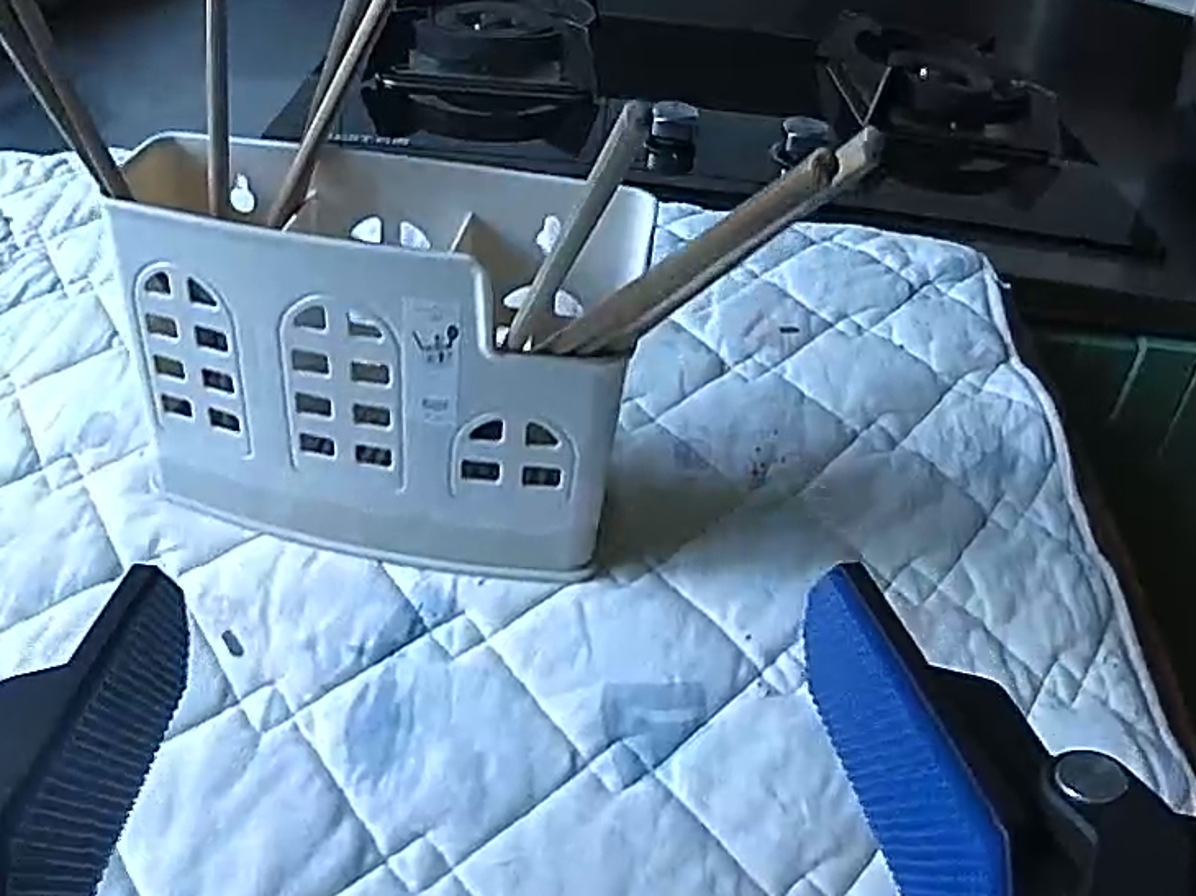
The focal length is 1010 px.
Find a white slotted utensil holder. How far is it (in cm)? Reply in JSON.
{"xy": [331, 390], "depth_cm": 35.4}
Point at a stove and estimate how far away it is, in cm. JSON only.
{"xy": [495, 72], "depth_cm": 87.4}
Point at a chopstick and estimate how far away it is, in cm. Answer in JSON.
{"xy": [697, 264], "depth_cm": 28.4}
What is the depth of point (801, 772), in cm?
31.3
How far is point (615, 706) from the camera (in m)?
0.338
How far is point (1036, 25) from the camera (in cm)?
102.5
